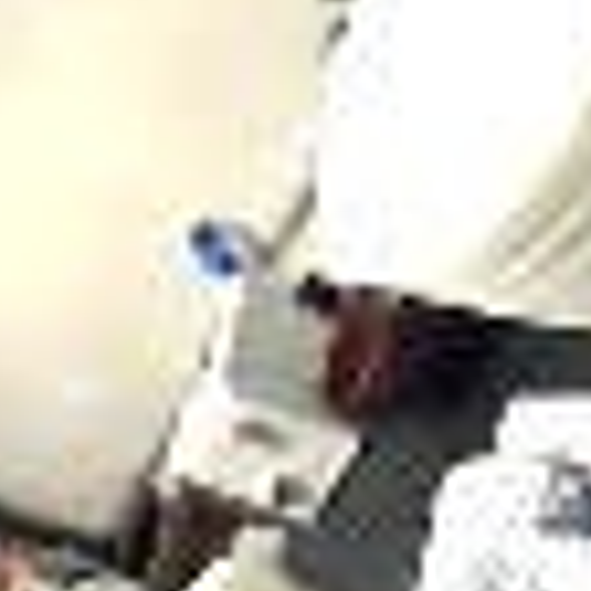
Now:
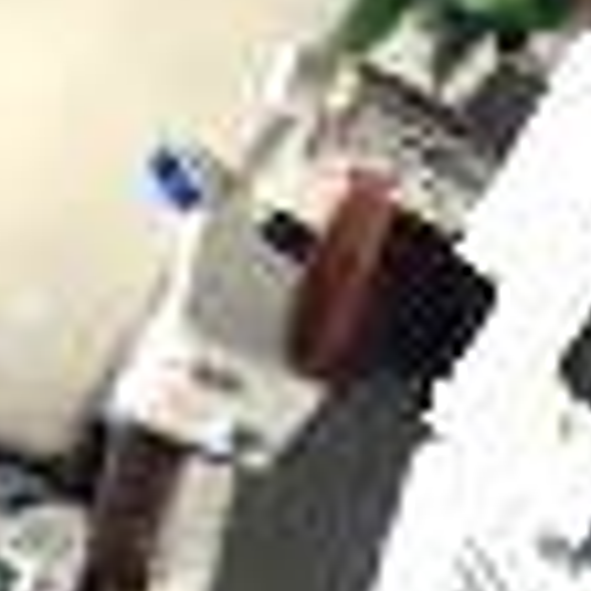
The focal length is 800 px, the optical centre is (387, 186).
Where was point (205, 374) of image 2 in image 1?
[249, 430]
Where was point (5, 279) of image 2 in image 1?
[52, 359]
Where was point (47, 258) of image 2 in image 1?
[94, 334]
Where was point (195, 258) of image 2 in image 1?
[236, 323]
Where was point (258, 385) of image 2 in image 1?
[299, 438]
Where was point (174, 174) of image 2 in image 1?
[213, 245]
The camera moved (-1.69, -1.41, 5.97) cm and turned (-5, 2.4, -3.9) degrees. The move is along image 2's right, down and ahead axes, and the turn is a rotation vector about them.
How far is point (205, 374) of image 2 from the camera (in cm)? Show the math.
In image 1: (249, 430)
Lens distortion: too large to triangulate
Estimated depth ≈ 78.0 cm
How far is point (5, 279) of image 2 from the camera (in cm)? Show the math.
In image 1: (52, 359)
Lens distortion: too large to triangulate
Estimated depth ≈ 146.7 cm
